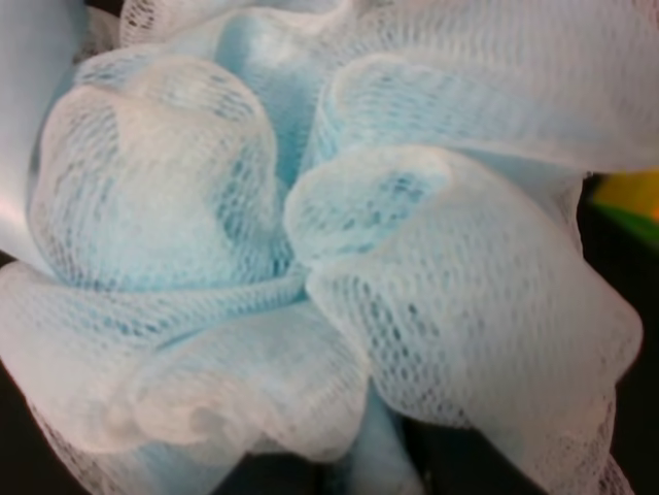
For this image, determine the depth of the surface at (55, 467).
It's about 30.1 centimeters away.
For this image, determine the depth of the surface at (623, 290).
It's about 31.8 centimeters away.
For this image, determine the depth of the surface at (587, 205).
It's about 31.0 centimeters away.
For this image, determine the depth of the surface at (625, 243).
It's about 31.4 centimeters away.
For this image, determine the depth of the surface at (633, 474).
It's about 33.2 centimeters away.
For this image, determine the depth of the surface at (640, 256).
It's about 31.6 centimeters away.
